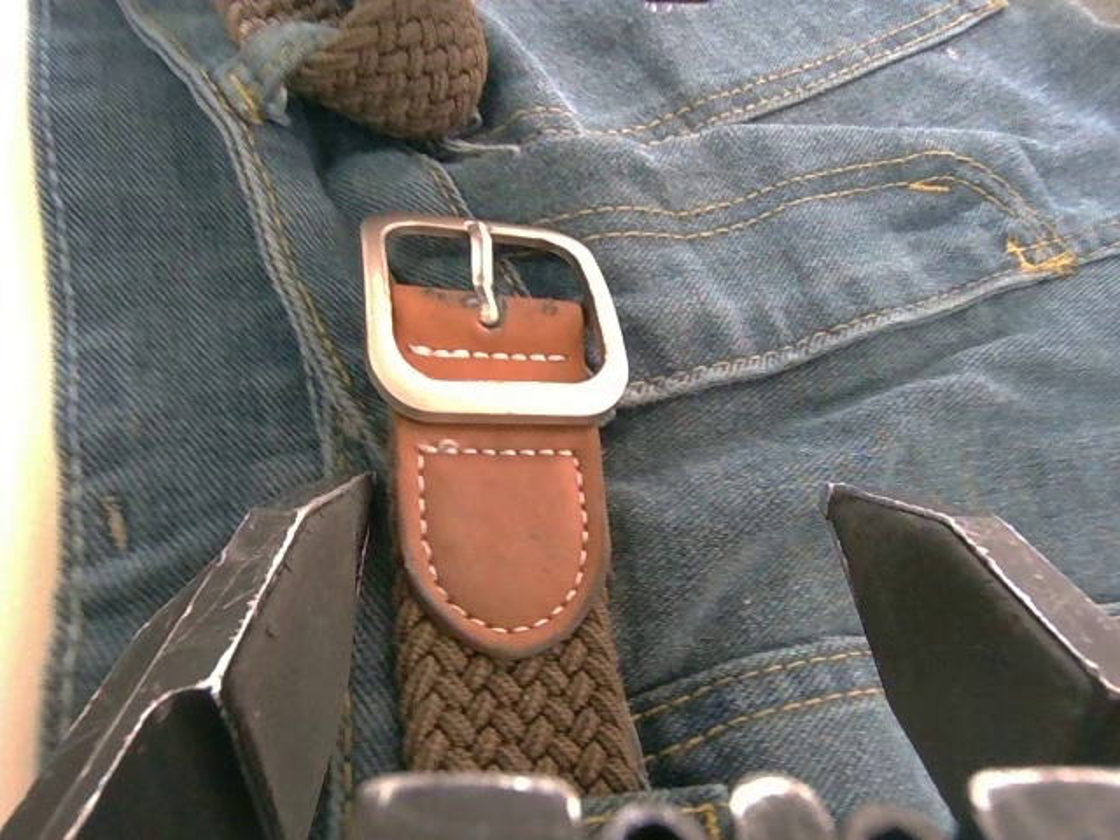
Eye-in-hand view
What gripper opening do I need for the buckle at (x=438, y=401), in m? 0.043 m wide.
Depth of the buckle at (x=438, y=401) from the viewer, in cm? The depth is 10.3 cm.
